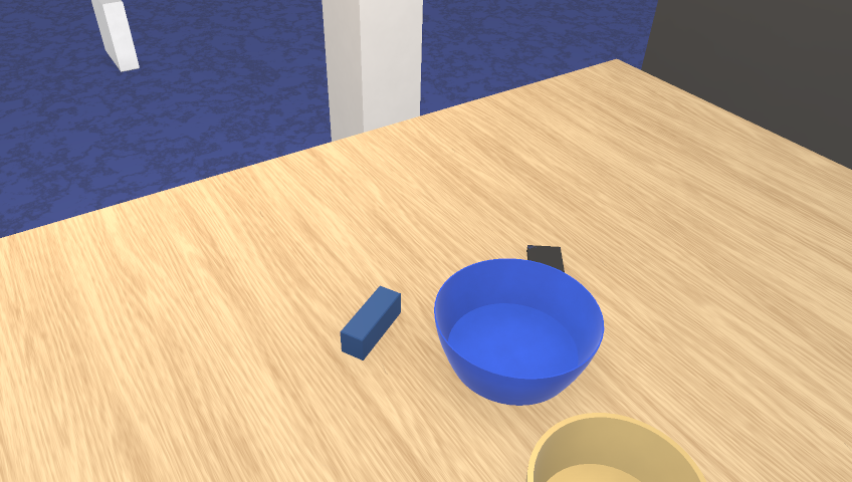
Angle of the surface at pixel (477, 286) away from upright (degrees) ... 17
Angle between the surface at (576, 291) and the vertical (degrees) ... 11
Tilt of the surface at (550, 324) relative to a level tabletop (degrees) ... 0
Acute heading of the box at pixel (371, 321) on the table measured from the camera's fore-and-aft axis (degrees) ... 26
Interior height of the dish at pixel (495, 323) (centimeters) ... 4.0
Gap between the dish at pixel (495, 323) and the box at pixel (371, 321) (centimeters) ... 4.0
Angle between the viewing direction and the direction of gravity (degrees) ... 52
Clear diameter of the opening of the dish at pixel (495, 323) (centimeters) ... 12.5
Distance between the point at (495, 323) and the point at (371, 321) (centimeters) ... 10.3
